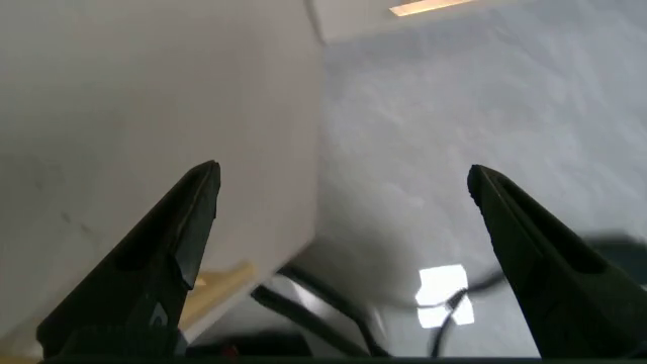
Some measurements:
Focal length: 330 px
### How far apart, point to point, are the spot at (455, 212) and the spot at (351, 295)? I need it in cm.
Approximately 30.7 centimeters

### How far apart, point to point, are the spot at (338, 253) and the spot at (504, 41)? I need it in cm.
Approximately 61.0 centimeters

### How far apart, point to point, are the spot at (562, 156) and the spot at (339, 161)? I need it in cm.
Approximately 48.9 centimeters

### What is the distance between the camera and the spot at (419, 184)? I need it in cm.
Approximately 76.0 centimeters

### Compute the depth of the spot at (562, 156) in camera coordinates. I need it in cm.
Approximately 72.3 centimeters

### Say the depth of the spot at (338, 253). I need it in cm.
Approximately 77.9 centimeters

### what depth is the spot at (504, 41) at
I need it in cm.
Approximately 74.4 centimeters

